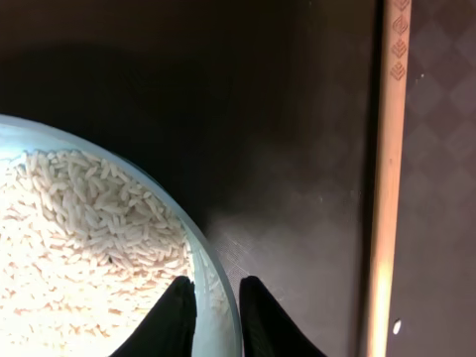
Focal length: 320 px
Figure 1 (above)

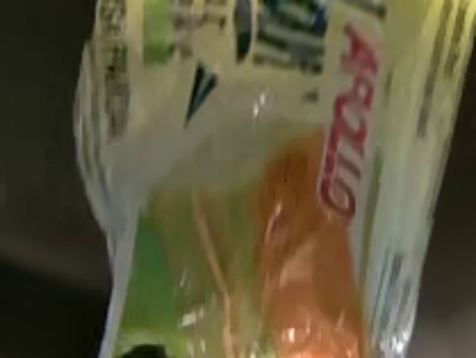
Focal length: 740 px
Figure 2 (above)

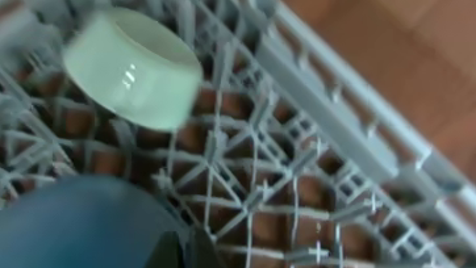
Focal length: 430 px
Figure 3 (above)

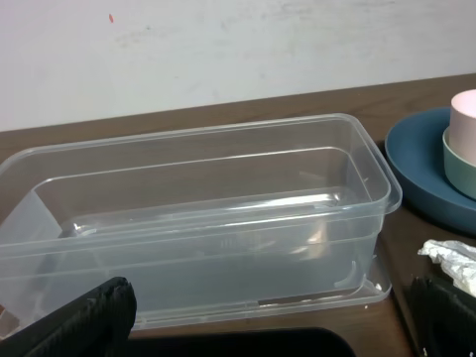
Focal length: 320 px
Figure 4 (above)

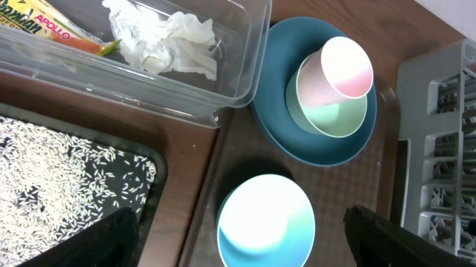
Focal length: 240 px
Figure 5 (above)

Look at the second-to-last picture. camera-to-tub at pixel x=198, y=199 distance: 0.376m.
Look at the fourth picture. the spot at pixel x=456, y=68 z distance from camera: 0.558m.
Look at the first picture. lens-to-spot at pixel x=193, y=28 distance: 0.105m.
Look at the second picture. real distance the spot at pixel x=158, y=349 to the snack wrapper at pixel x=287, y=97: 0.036m.
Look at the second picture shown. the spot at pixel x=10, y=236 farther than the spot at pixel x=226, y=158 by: 0.044m.
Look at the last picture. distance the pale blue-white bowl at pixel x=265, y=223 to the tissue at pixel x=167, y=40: 0.251m.
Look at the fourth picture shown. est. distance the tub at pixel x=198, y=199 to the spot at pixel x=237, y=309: 0.144m.
